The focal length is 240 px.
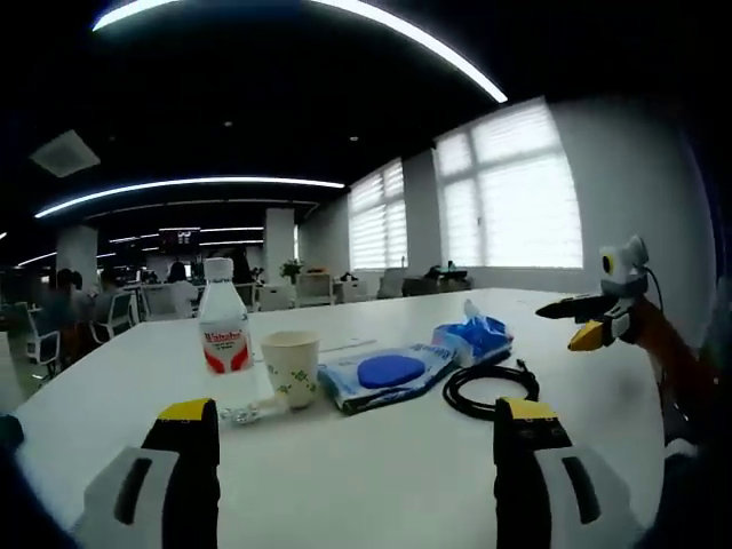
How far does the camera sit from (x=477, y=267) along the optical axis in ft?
8.047

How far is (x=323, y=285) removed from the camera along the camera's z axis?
324.2 cm

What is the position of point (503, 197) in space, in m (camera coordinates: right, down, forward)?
(1.476, -0.954, 2.057)

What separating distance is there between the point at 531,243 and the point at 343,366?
229.0 cm

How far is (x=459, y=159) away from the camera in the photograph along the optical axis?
2500mm

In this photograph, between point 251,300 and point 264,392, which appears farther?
point 251,300

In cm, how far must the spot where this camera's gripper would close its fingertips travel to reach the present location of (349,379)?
20.2

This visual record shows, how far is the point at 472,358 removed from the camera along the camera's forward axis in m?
0.341

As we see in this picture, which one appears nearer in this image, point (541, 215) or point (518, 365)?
point (518, 365)

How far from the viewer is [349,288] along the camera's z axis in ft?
11.762

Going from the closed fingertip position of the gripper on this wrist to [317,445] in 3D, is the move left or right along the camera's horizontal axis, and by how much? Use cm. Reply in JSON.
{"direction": "left", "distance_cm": 3.9}

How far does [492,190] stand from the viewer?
217.2 cm

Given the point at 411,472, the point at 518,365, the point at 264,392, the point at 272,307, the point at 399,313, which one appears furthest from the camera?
the point at 272,307

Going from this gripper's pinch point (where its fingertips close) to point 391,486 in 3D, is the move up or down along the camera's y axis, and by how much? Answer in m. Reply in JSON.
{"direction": "down", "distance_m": 0.100}

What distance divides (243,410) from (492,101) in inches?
128.41

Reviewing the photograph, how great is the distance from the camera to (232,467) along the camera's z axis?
14.6 cm

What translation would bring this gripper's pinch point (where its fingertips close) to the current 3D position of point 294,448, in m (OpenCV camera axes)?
(-0.060, 0.099, 0.061)

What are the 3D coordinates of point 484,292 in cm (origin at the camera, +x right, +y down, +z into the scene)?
(81.0, 1.7, 144.8)

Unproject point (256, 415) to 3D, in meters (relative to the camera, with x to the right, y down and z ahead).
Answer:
(-0.121, 0.146, 0.235)

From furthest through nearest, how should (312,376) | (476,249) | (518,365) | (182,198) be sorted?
1. (182,198)
2. (476,249)
3. (518,365)
4. (312,376)

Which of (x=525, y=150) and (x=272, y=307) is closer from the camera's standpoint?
(x=525, y=150)

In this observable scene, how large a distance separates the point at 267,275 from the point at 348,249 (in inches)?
79.54

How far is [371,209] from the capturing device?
4432 mm

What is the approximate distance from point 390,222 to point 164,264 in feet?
12.280

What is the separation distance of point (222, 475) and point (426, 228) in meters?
3.346

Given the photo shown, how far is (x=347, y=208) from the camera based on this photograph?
525.1cm

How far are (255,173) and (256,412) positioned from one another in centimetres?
469.3
